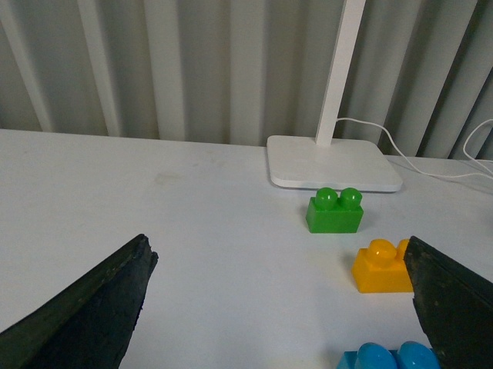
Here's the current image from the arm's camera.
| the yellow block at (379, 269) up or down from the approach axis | down |
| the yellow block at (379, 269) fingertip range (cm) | 25.0 |
